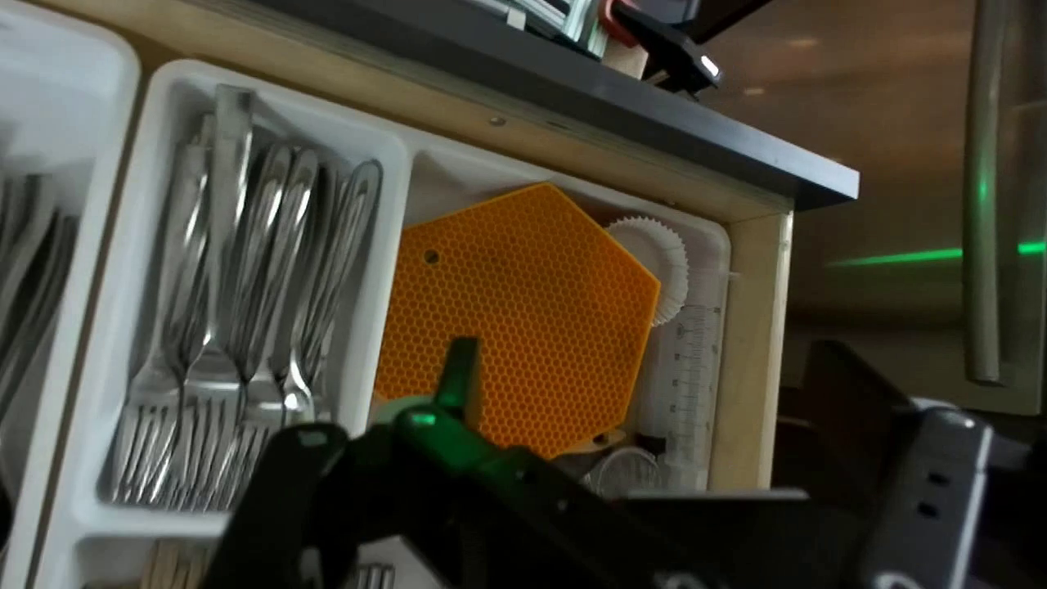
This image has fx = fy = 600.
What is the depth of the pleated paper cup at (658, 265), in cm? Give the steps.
Real size ≈ 7.0 cm
Opposite edges: (636, 217), (680, 310)
Size in the image = √((680 - 636)² + (310 - 217)²) = 103 px
Depth = focal length · real size / size in the image = 600 · 7.0 / 103 = 40.8 cm
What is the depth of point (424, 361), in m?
0.352
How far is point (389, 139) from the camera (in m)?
0.327
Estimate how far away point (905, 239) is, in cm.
63.0
